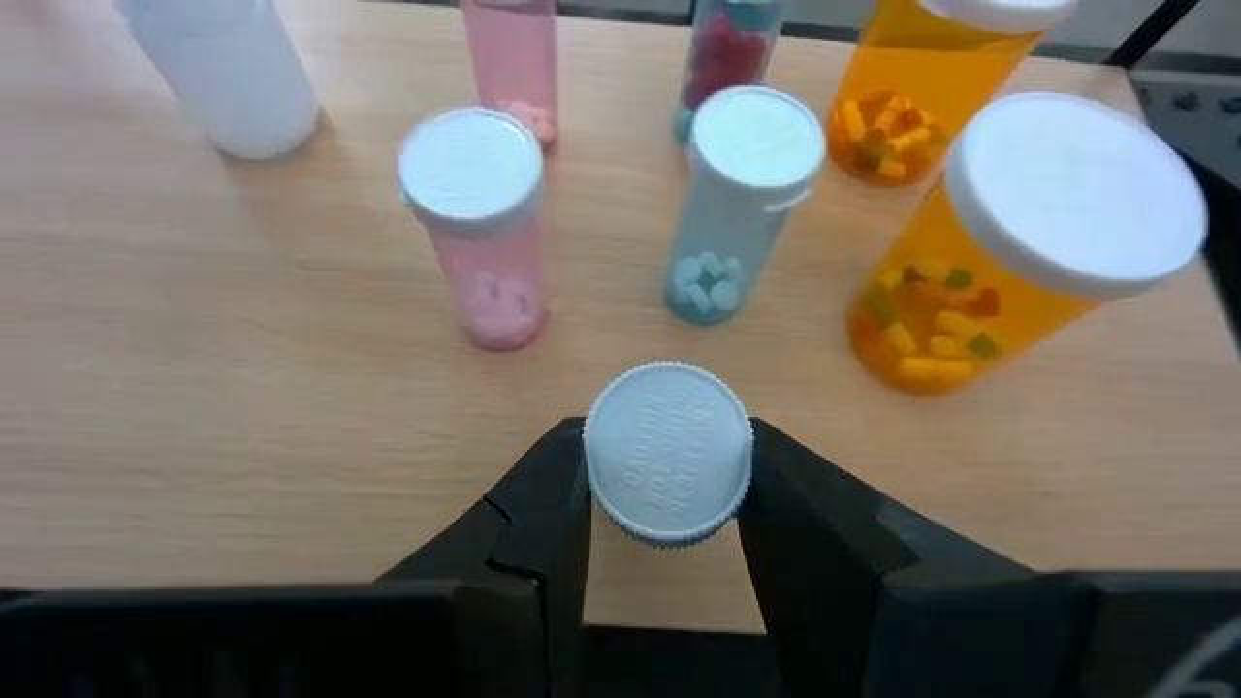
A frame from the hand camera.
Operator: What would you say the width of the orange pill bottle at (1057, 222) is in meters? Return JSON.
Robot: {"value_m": 0.044}
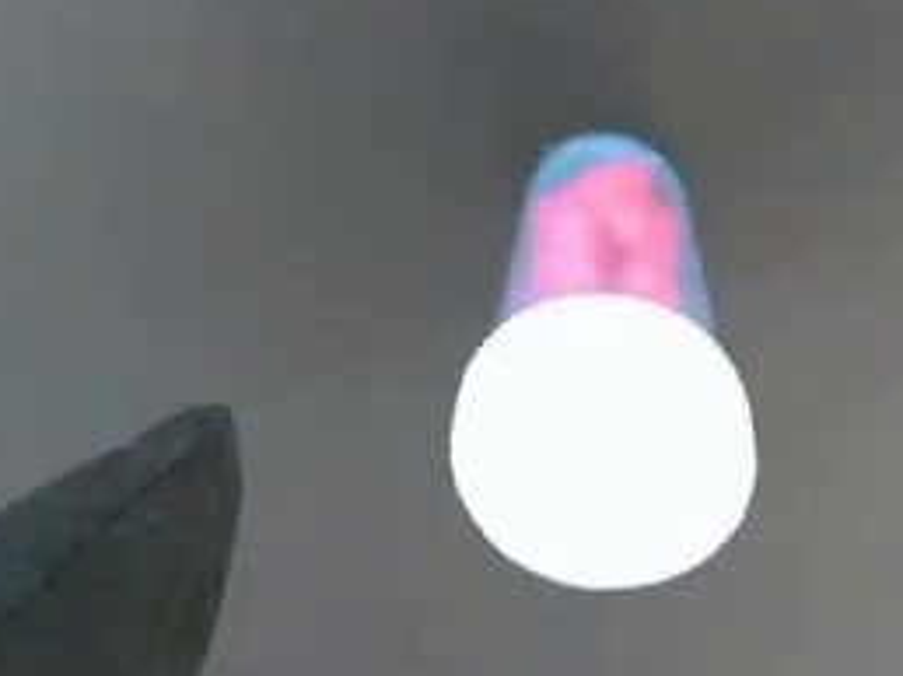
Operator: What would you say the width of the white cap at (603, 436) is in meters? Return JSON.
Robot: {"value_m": 0.026}
